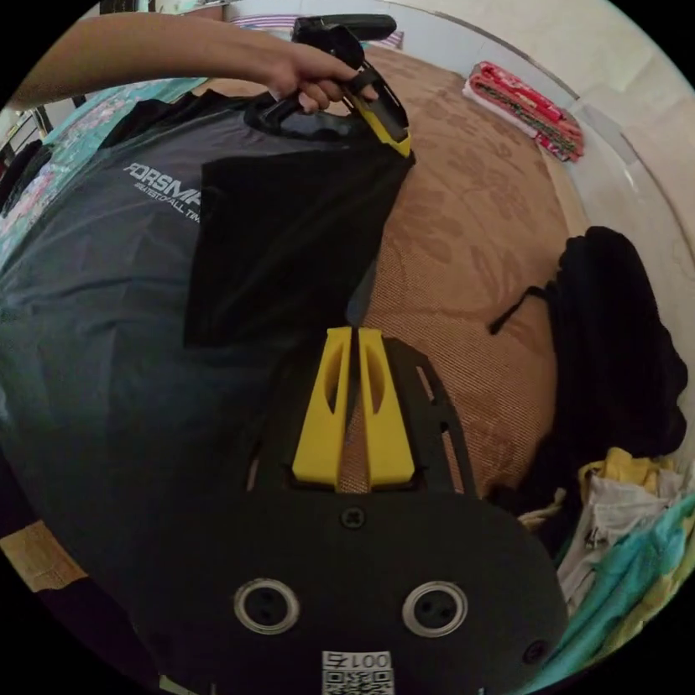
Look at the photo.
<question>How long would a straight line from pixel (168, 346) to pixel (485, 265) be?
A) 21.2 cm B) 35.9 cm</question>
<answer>B)</answer>
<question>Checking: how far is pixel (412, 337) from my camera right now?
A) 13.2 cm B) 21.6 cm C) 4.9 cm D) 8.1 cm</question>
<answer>B)</answer>
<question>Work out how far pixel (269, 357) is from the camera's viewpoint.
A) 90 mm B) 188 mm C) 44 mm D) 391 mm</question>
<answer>B)</answer>
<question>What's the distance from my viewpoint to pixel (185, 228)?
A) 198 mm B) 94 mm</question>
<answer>A)</answer>
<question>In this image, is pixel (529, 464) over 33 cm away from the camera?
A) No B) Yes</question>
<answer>A)</answer>
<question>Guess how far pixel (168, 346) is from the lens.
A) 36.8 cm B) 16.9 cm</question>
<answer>B)</answer>
